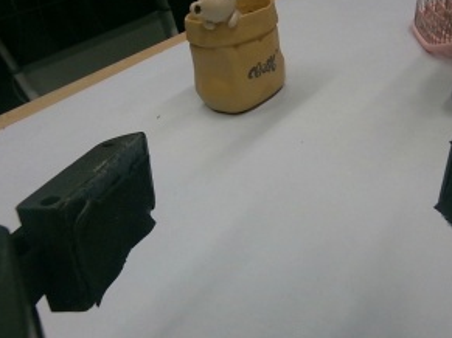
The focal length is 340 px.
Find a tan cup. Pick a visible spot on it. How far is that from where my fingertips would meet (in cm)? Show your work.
Where the fingertips would meet: at (303, 170), depth ≈ 11.2 cm
Tan cup: at (235, 53), depth ≈ 26.4 cm
Forward = object depth − fingertip depth = 26.4 − 11.2 = 15.2 cm
Right of the fingertips ≈ -4.0 cm
Down from the fingertips ≈ -8.9 cm
Distance = √(forward² + right² + down²) = √(15.2² + (-4.0)² + (-8.9)²) = 18.1 cm
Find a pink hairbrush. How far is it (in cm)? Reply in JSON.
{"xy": [448, 27], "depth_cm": 33.5}
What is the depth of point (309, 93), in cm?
30.7
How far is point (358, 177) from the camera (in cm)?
21.6
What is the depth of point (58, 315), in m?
0.17
